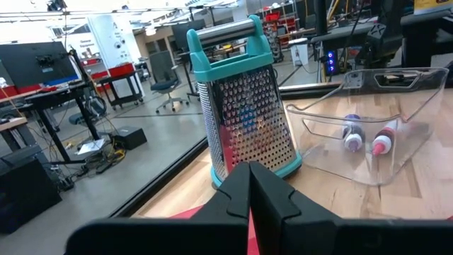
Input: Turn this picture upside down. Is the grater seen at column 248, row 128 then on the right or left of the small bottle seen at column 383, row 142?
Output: right
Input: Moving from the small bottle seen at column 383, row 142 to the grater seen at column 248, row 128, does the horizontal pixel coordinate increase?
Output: no
